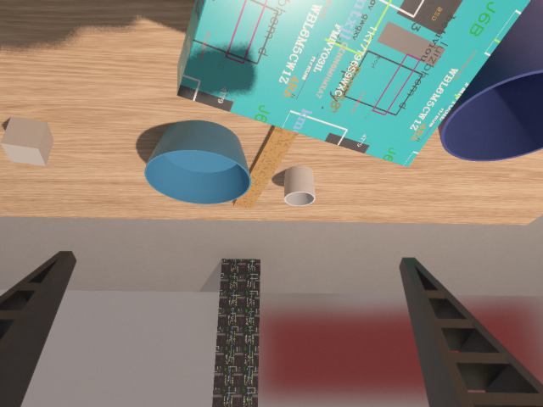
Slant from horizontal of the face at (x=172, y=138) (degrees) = 74
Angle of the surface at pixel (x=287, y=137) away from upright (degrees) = 90
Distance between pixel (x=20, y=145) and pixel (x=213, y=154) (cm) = 17.5
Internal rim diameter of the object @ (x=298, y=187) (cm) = 3.1
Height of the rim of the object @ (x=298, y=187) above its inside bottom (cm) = 2.6
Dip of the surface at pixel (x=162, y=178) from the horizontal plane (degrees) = 75
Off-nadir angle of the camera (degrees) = 63
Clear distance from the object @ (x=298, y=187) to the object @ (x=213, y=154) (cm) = 4.8
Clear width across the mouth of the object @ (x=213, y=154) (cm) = 10.0
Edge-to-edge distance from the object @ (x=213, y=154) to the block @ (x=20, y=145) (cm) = 9.6
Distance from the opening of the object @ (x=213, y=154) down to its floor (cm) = 3.4
